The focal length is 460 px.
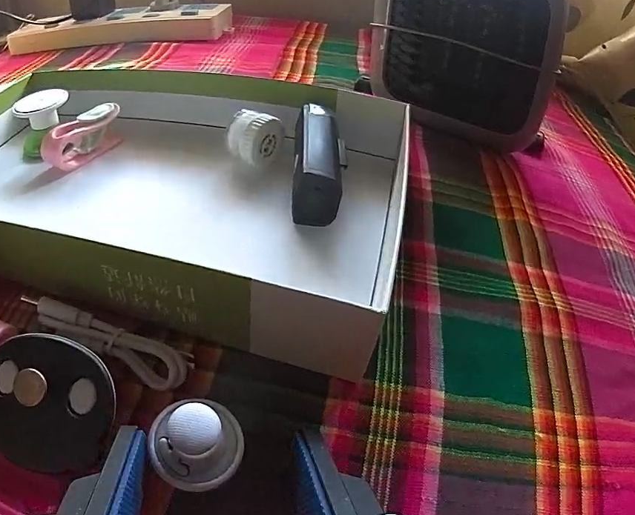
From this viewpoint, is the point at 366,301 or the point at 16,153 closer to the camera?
the point at 366,301

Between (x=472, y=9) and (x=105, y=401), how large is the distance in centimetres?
26.6

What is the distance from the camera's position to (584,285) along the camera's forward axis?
0.20 metres

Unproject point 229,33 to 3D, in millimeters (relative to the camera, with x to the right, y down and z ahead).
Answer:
(-79, -236, 431)

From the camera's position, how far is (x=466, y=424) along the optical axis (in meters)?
0.14

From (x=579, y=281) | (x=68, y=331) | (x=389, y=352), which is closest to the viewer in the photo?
(x=68, y=331)

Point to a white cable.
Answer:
(122, 342)

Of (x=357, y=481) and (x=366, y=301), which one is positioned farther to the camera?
(x=366, y=301)

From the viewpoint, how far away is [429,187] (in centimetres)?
23.8

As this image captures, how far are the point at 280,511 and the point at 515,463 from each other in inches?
3.08

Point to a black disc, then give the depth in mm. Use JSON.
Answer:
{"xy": [48, 402], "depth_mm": 107}

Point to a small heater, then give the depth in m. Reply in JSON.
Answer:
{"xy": [470, 43], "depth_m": 0.239}

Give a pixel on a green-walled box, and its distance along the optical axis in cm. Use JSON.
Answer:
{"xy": [85, 278], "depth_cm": 14.0}

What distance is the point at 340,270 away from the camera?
0.588ft

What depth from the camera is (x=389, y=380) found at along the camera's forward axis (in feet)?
0.48

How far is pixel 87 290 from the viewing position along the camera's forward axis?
0.14m

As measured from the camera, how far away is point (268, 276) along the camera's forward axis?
17.3cm

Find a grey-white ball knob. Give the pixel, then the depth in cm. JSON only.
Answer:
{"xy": [195, 444], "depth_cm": 9.4}

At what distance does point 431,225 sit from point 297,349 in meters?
0.11

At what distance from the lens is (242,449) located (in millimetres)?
114

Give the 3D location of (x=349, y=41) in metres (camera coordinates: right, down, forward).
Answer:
(0.043, -0.227, 0.444)

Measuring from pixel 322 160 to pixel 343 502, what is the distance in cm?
13.9
